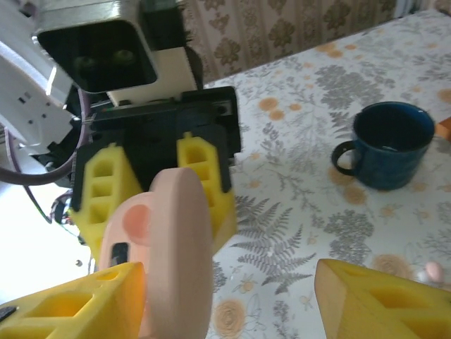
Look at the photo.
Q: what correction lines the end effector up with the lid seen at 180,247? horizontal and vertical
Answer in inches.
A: left 0.6 in; up 0.7 in
